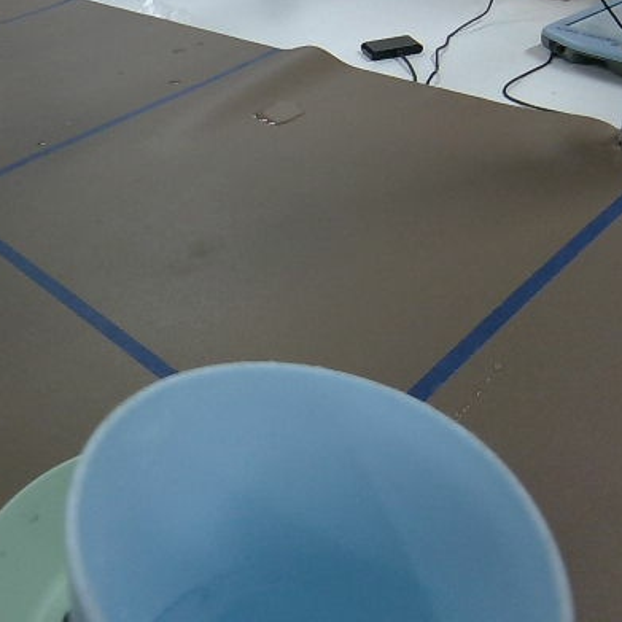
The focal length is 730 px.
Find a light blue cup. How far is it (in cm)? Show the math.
Position in the image: (252, 490)
Endpoints: (70, 492), (525, 492)
Apparent span = 525 - 70 = 455 px
True span ≈ 9.9 cm
Distance from the camera = focal length × true span / apparent span = 730 × 9.9 / 455 = 15.9 cm
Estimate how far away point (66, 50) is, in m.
0.866
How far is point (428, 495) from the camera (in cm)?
16.2
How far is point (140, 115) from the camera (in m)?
0.688
